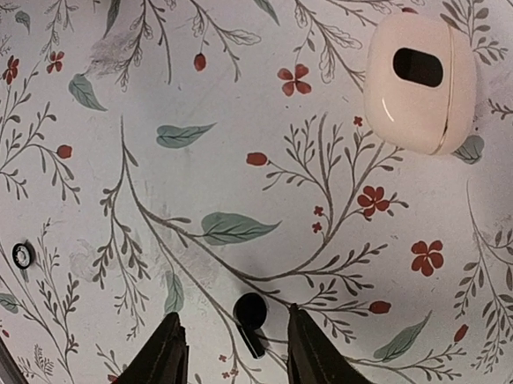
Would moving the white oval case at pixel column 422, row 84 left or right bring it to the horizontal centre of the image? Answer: left
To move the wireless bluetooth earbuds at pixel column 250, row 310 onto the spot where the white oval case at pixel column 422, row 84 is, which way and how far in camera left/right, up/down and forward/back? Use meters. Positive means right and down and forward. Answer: (+0.056, -0.088, -0.033)
